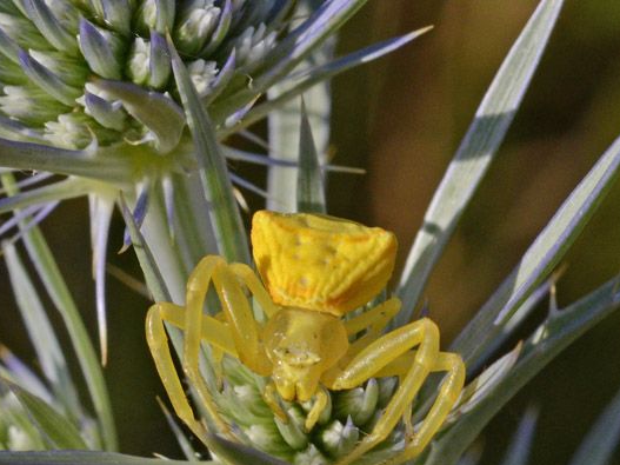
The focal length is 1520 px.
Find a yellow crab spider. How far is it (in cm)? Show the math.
Pixel: (308, 331)
Opposite edges: (158, 303), (461, 385)
Size in the image = sqrt((461 - 158)^2 + (385 - 303)^2) = 314 px
Physical size ≈ 1.4 cm
Distance from the camera = focal length * physical size / size in the image = 1520 * 1.4 / 314 = 6.8 cm
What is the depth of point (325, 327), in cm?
7.1
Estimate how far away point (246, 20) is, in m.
0.071
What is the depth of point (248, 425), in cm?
7.1
